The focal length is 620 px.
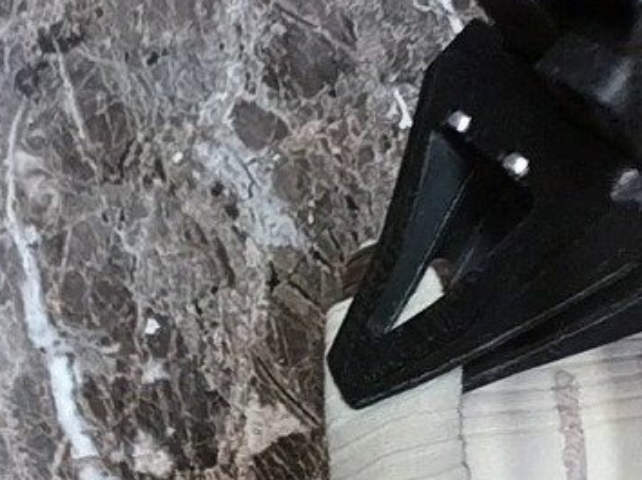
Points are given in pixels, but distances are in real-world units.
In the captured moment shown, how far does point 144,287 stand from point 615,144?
110 mm

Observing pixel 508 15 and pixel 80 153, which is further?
pixel 80 153

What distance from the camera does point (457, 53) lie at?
131mm

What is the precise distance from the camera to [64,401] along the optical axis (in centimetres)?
13.0

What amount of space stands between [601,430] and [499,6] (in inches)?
5.06

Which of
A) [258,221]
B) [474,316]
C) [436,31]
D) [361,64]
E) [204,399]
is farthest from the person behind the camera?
[436,31]

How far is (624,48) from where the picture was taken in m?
0.083

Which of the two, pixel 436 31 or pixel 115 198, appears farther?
pixel 436 31

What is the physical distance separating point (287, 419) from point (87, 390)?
0.048 meters

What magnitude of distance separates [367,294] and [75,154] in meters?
0.084

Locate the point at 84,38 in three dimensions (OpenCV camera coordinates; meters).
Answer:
(-0.071, -0.060, 0.169)

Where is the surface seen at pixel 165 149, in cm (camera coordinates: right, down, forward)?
(-4.2, -2.4, 16.4)

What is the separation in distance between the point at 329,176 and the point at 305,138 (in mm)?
14

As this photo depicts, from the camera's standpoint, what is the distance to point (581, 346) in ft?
0.411

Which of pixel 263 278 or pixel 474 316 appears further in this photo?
pixel 263 278

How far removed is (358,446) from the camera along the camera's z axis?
0.130 m

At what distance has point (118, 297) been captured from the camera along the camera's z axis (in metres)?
0.144

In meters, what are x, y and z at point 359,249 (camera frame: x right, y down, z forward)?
(0.011, 0.003, 0.172)

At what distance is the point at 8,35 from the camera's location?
161mm

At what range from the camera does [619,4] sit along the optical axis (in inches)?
3.17

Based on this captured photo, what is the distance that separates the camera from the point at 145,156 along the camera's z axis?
0.161 m

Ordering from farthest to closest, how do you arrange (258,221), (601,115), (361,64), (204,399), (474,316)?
(361,64), (258,221), (204,399), (474,316), (601,115)

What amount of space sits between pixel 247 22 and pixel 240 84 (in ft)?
0.086
